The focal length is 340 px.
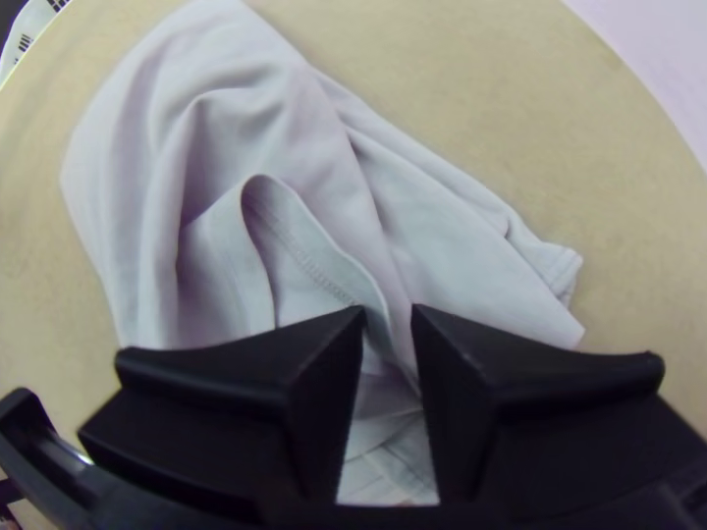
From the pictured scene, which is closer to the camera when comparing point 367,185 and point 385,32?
point 367,185

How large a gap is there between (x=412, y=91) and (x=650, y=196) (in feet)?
0.570

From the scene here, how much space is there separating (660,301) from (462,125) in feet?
0.570

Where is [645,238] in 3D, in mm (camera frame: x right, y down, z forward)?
(182, -10, 153)

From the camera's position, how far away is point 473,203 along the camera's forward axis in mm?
141

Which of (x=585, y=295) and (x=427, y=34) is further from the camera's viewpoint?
(x=427, y=34)

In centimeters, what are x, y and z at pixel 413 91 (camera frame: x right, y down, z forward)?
(3.4, -10.2, 17.8)

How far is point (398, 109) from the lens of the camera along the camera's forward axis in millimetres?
177

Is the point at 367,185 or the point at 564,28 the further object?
the point at 564,28

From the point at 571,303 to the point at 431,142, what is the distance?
120 mm

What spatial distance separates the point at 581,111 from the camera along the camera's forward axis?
0.539 ft

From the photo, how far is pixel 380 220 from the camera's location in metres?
0.139

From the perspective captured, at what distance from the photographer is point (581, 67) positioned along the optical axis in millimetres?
166

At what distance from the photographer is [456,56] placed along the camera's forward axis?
6.96 inches

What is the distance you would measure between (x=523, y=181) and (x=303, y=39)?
170 mm

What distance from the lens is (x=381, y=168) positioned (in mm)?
139

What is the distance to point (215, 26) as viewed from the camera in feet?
0.486

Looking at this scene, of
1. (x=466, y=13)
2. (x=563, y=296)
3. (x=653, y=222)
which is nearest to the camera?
(x=563, y=296)

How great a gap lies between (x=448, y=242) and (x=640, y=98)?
20.8 cm

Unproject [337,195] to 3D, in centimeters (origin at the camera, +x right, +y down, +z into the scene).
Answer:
(-0.7, -2.7, 13.3)

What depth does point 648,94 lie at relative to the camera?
0.158 meters

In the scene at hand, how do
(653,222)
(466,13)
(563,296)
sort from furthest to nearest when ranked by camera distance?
(466,13), (653,222), (563,296)
